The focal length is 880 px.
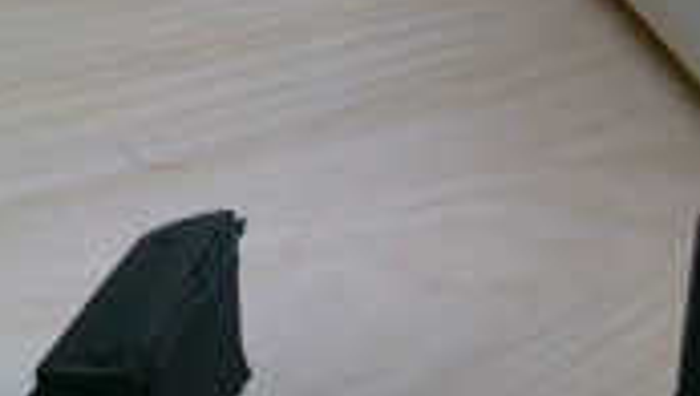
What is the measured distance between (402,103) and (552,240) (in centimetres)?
4.6

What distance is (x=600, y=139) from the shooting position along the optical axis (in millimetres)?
199

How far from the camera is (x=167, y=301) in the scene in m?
0.079

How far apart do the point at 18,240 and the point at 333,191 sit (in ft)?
0.202

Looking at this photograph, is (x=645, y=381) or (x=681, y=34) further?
(x=681, y=34)

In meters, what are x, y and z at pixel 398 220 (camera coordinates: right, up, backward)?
(0.010, -0.005, -0.180)

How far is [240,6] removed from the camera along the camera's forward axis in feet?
0.689

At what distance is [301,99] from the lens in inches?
7.71

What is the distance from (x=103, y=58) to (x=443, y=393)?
0.104m

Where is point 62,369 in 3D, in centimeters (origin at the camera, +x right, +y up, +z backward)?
(-2.3, -1.4, -7.0)

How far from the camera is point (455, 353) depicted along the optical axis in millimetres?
164

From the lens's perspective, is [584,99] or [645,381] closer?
[645,381]

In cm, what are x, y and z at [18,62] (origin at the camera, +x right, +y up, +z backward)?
(-7.1, 2.9, -19.3)

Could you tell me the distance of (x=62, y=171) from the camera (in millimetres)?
178

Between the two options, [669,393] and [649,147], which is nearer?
[669,393]

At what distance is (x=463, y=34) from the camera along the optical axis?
21.3 centimetres

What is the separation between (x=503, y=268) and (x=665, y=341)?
35 mm

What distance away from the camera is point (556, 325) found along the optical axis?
169mm

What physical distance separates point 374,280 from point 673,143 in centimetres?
8.1

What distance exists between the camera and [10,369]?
6.03 inches

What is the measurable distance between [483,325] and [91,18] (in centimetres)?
11.2
